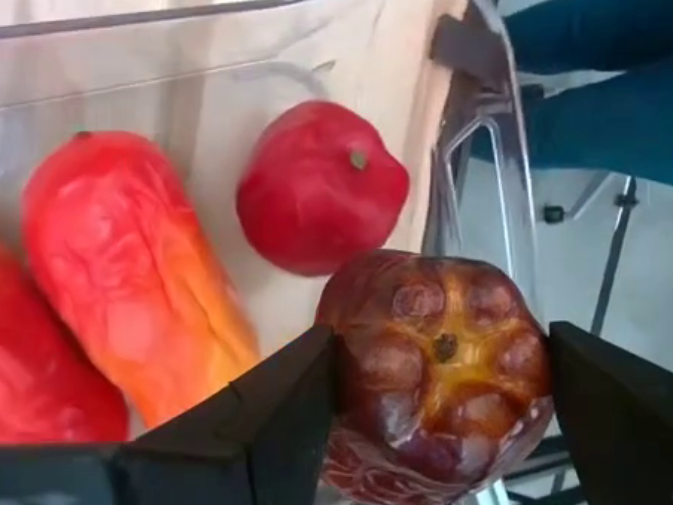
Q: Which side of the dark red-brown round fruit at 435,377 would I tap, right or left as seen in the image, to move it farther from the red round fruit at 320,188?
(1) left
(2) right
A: 1
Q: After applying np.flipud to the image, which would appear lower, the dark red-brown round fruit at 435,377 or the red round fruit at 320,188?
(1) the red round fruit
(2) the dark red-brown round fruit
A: 1
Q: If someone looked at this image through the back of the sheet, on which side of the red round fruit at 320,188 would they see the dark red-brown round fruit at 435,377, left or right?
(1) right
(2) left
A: 2
